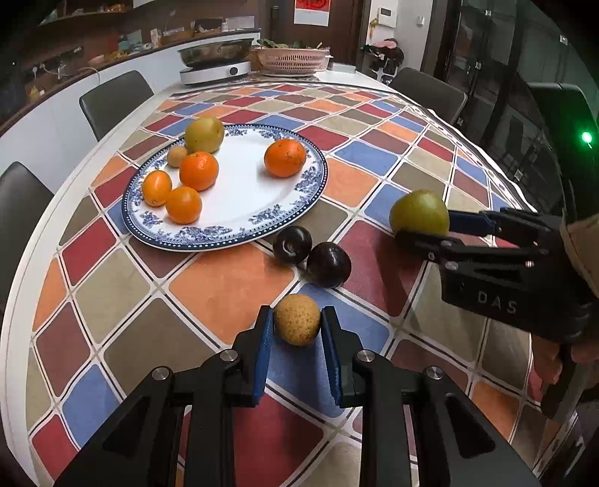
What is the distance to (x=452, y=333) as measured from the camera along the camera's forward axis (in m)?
0.135

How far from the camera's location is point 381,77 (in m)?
1.518

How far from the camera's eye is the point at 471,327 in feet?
0.449

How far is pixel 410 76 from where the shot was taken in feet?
1.981

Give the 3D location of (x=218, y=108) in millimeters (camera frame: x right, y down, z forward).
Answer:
(-158, -292, 374)

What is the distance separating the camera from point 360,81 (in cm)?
65.0

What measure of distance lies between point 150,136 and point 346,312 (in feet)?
1.378

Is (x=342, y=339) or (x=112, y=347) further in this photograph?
(x=112, y=347)

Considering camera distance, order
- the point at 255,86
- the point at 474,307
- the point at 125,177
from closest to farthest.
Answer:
the point at 474,307
the point at 125,177
the point at 255,86

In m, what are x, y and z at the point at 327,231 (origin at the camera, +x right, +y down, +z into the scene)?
(0.025, -0.019, 0.186)

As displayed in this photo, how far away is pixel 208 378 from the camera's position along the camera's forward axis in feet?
0.208

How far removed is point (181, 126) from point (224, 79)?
1.302 feet

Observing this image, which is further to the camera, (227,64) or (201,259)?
(227,64)

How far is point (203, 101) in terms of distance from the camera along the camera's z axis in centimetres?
41.6

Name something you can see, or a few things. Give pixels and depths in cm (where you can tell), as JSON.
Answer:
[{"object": "small tan round fruit", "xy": [297, 327], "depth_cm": 11.1}, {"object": "blue-and-white plate", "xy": [225, 239], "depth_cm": 15.9}, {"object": "steel pan", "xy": [216, 52]}, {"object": "yellow pear", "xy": [204, 134], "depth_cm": 22.2}, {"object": "pink basket", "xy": [294, 60], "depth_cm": 51.1}, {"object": "small kiwi", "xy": [177, 156], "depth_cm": 21.9}]

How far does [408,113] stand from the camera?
17.37 inches

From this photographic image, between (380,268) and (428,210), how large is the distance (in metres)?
0.057

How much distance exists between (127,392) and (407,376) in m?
0.160
